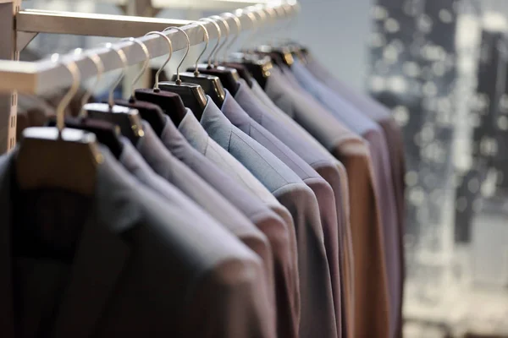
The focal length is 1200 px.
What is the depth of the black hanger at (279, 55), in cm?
176.3
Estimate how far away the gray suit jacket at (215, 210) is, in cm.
107.3
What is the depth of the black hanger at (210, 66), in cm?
143.1
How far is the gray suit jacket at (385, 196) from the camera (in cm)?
170.9
